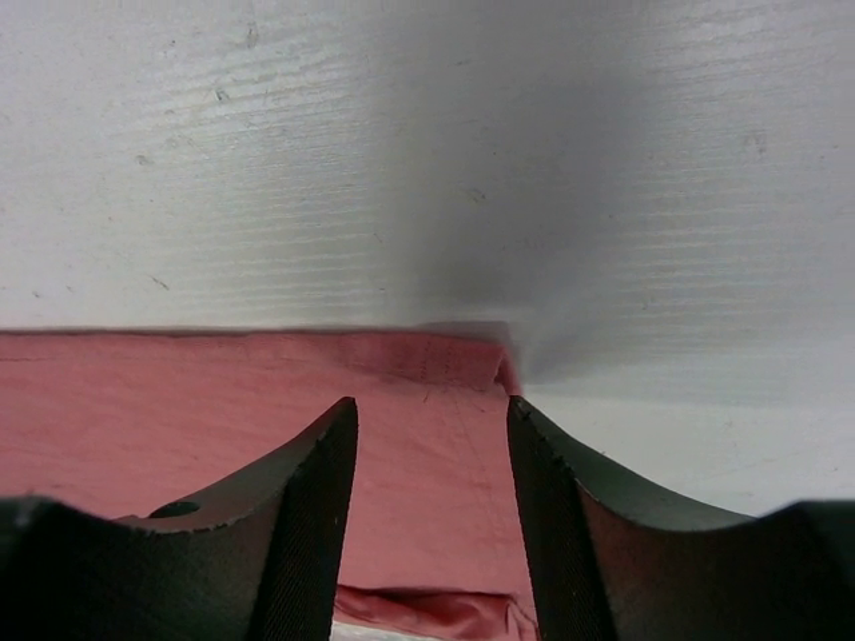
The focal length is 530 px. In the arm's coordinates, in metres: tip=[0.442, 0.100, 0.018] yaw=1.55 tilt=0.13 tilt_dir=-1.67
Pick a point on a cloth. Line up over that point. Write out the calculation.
Cloth: at (120, 423)
Spot straight below the gripper: (435, 381)
Error right in the picture ≈ -0.130 m
Error up in the picture ≈ -0.060 m
Picture right, in the arm's axes = (cos(yaw), sin(yaw)) = (cos(1.55), sin(1.55)) = (0.021, 1.000)
Picture up, in the arm's axes = (-sin(yaw), cos(yaw)) = (-1.000, 0.021)
Move = error right × picture right + error up × picture up = -0.130 × (0.021, 1.000) + (-0.060) × (-1.000, 0.021) = (0.057, -0.131) m
New position = tip + move = (0.442, 0.100) + (0.057, -0.131) = (0.499, -0.031) m
Length of the move = √(0.057² + (-0.131)²) = 0.143 m
Already lined up (within 0.02 m)? 0.143 ≥ 0.02, so no
